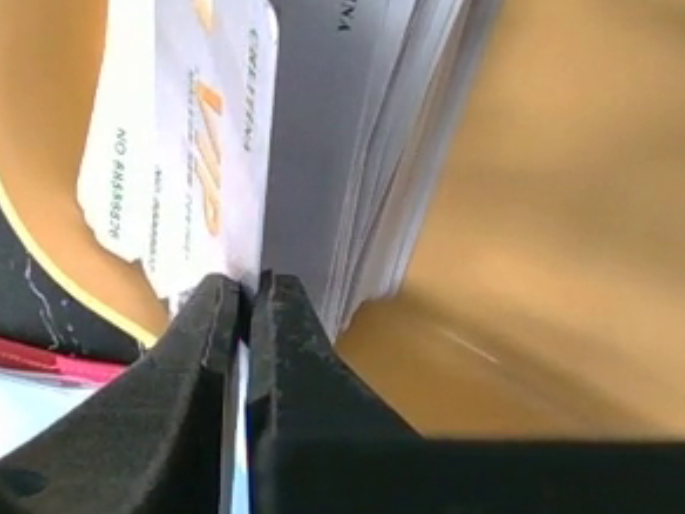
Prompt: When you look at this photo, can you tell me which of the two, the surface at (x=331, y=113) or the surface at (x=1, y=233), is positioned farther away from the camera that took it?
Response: surface at (x=1, y=233)

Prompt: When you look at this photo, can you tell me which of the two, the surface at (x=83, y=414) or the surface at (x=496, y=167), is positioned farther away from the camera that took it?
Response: surface at (x=496, y=167)

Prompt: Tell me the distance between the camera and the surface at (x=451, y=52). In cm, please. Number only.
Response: 16.8

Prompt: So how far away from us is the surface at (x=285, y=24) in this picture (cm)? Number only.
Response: 15.6

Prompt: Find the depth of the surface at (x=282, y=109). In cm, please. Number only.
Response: 16.3

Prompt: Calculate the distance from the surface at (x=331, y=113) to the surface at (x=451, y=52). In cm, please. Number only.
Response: 2.4

